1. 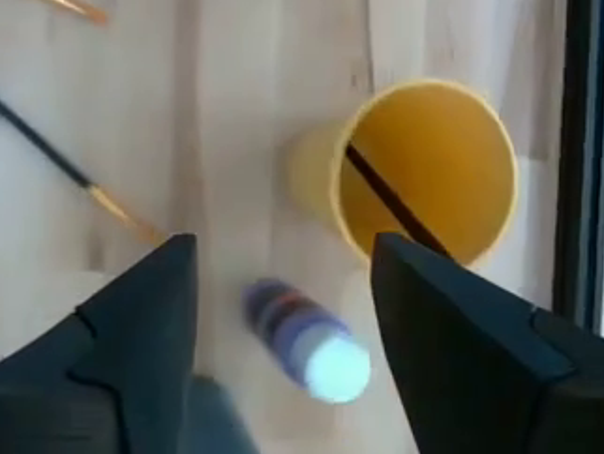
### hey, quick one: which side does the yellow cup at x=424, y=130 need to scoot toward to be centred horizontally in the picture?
left

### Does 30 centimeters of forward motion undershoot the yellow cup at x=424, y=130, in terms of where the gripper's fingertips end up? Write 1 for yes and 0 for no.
0

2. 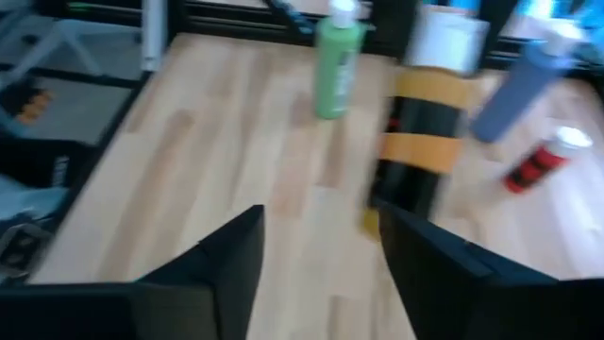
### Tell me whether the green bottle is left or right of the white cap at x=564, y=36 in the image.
left

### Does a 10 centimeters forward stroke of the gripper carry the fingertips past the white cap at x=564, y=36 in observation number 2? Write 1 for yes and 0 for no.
0

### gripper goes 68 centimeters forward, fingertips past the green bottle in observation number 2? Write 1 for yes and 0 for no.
1

